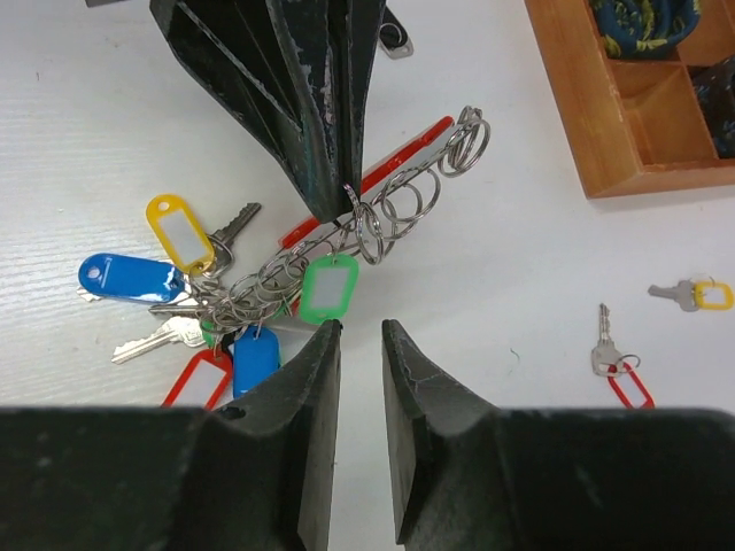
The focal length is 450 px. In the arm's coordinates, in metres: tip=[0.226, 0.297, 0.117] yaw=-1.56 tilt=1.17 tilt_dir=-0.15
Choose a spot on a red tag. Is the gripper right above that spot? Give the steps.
Red tag: at (204, 379)
Spot straight below the gripper: (297, 353)
Offset right in the image ≈ -0.048 m
Offset up in the image ≈ -0.014 m
Image right, in the arm's axes = (cos(yaw), sin(yaw)) = (cos(-1.56), sin(-1.56)) = (0.011, -1.000)
Image up, in the arm's axes = (-sin(yaw), cos(yaw)) = (1.000, 0.011)
Move = offset right × image right + offset up × image up = -0.048 × (0.011, -1.000) + (-0.014) × (1.000, 0.011) = (-0.015, 0.048) m
Target = tip + move = (0.226, 0.297) + (-0.015, 0.048) = (0.211, 0.345) m
Distance to move = √((-0.015)² + 0.048²) = 0.050 m
Lined up (within 0.02 m)? 0.050 ≥ 0.02, so no
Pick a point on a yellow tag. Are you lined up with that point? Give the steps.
Yellow tag: at (175, 224)
Spot straight below the gripper: (297, 353)
Offset right in the image ≈ -0.069 m
Offset up in the image ≈ 0.067 m
Image right, in the arm's axes = (cos(yaw), sin(yaw)) = (cos(-1.56), sin(-1.56)) = (0.011, -1.000)
Image up, in the arm's axes = (-sin(yaw), cos(yaw)) = (1.000, 0.011)
Move = offset right × image right + offset up × image up = -0.069 × (0.011, -1.000) + 0.067 × (1.000, 0.011) = (0.066, 0.070) m
Target = tip + move = (0.226, 0.297) + (0.066, 0.070) = (0.292, 0.367) m
Distance to move = √(0.066² + 0.070²) = 0.096 m
Lined up (within 0.02 m)? 0.096 ≥ 0.02, so no
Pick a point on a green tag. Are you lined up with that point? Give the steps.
Green tag: at (330, 278)
Spot straight below the gripper: (297, 353)
Offset right in the image ≈ -0.006 m, after correcting for the viewing angle (in raw pixels, the point is right of the landing spot)
Offset up in the image ≈ 0.022 m
Image right, in the arm's axes = (cos(yaw), sin(yaw)) = (cos(-1.56), sin(-1.56)) = (0.011, -1.000)
Image up, in the arm's axes = (-sin(yaw), cos(yaw)) = (1.000, 0.011)
Move = offset right × image right + offset up × image up = -0.006 × (0.011, -1.000) + 0.022 × (1.000, 0.011) = (0.022, 0.006) m
Target = tip + move = (0.226, 0.297) + (0.022, 0.006) = (0.248, 0.303) m
Distance to move = √(0.022² + 0.006²) = 0.023 m
Lined up (within 0.02 m)? 0.023 ≥ 0.02, so no
